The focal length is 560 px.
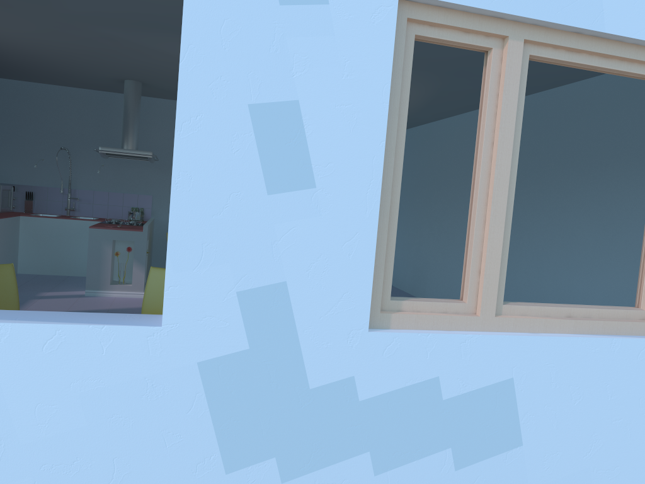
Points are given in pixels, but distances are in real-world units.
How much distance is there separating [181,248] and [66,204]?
6.55m

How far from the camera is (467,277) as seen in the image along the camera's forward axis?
2.32 m

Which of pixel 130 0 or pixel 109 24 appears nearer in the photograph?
pixel 130 0

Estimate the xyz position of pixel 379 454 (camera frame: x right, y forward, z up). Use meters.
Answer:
(0.22, 2.18, -0.83)

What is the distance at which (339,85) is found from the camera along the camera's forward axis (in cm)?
202

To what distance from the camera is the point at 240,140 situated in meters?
1.95

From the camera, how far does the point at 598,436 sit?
2445 millimetres

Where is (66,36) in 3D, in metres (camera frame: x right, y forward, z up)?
(-2.31, 5.04, 1.85)

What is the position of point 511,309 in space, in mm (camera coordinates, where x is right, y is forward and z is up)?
(801, 2373, -288)

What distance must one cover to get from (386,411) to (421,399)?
0.15m

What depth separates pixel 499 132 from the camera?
7.42 ft

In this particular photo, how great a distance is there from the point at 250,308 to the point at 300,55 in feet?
3.01

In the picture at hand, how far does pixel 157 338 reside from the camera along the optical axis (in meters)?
1.93

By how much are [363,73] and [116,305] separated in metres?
4.44

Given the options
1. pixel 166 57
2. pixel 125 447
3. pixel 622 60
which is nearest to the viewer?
pixel 125 447

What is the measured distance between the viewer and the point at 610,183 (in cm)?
446

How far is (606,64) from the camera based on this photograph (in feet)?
7.84

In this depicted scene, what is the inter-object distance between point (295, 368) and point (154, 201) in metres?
6.46

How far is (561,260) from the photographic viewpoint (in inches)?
190

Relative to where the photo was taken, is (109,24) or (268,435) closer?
(268,435)

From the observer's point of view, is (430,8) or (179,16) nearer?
(430,8)

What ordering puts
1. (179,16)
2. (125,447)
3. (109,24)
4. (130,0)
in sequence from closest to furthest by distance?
(125,447)
(130,0)
(179,16)
(109,24)

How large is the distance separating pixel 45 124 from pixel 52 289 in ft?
8.61
